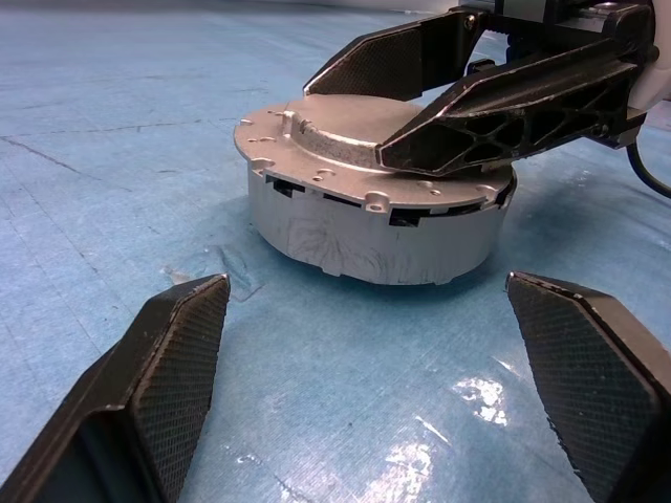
> From the camera, how far is the closed lid near (x=356, y=141)? Roughly is fine.
Roughly 11 cm.
> Would you say the spot at (x=477, y=324) is behind the spot at (x=169, y=193), depth-wise, from the camera's view? (Y/N)
N.
> Assess if the spot at (x=118, y=220) is at a larger distance from the camera than the spot at (x=408, y=208). (Y/N)
Y.
> Estimate the distance that separates the closed lid near (x=356, y=141) and the spot at (x=610, y=481). Roughly is fine.
Roughly 9 cm.
> What's the distance to the spot at (x=127, y=152) from the camera position? Roughly is fine.
Roughly 18 cm.
> Which is the closer of the two, the spot at (x=235, y=199) or the spot at (x=610, y=481)?
The spot at (x=610, y=481).
